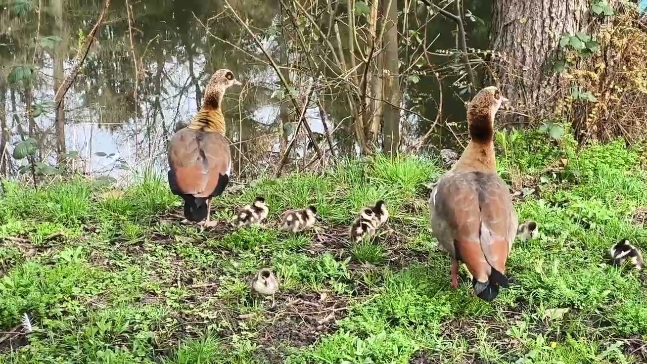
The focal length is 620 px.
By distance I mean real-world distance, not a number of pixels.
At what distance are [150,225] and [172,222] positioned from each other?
0.59 feet

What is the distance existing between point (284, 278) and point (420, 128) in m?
6.49

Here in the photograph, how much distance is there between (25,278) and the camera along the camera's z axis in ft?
13.7

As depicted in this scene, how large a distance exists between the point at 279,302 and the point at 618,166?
3996 mm

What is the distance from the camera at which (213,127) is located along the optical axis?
230 inches

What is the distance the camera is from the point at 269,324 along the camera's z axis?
393cm

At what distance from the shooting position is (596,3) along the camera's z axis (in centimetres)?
633

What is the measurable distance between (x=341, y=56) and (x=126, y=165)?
10.1 feet

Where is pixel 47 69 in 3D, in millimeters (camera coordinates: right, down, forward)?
(-5150, -2110, 11656)

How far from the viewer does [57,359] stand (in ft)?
11.5

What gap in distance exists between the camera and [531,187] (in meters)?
6.04

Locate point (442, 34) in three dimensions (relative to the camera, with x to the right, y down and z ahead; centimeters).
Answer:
(278, -347, 1466)

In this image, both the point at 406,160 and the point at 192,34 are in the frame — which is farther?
the point at 192,34

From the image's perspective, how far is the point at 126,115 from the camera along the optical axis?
11.0 meters

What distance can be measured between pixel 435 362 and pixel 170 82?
9851mm

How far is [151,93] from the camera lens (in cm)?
1180

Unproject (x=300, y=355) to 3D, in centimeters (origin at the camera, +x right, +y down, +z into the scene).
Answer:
(-13, 101, 363)

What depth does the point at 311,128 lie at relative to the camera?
900 centimetres

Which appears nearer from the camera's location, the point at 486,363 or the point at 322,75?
the point at 486,363

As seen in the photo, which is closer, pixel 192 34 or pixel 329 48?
pixel 329 48

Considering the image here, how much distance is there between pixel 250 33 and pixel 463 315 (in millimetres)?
4467

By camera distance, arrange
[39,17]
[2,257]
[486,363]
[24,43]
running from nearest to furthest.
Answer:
[486,363] → [2,257] → [39,17] → [24,43]

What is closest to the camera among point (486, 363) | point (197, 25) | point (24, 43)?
point (486, 363)
